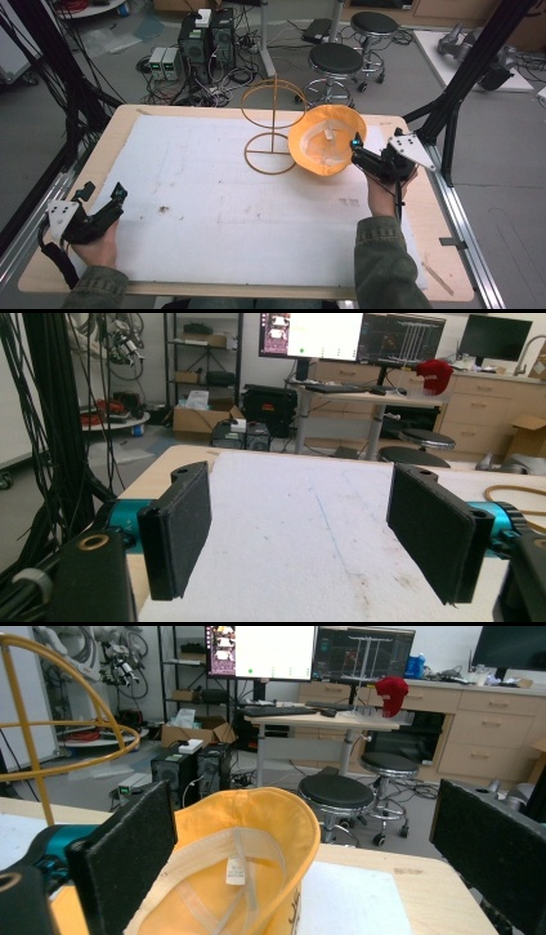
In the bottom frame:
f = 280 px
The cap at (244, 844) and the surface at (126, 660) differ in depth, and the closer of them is the cap at (244, 844).
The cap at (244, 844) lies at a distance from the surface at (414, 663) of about 8 ft.
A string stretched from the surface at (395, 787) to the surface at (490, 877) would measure 8 ft.
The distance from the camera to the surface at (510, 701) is 7 ft.
